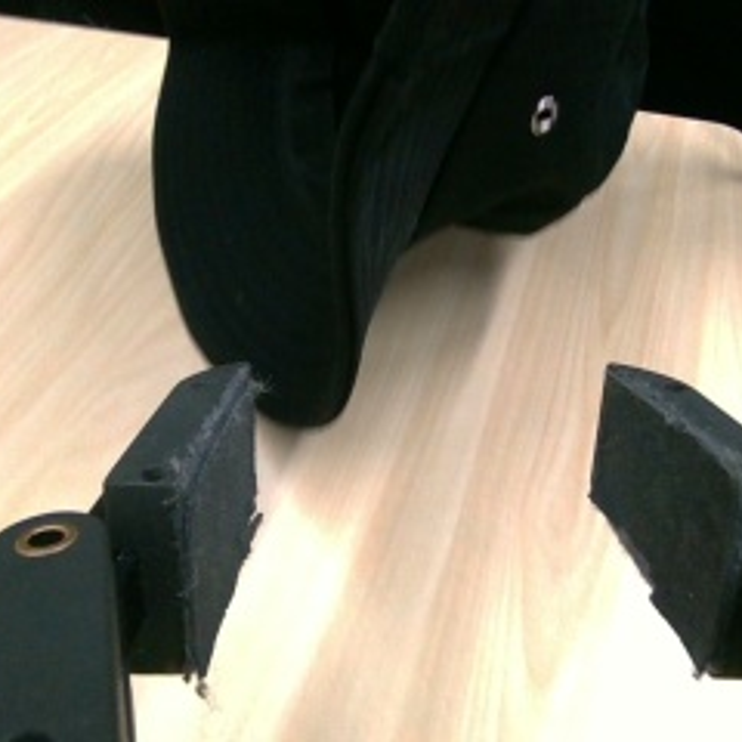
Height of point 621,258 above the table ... 0.000 m.
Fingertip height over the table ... 0.123 m.
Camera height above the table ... 0.212 m.
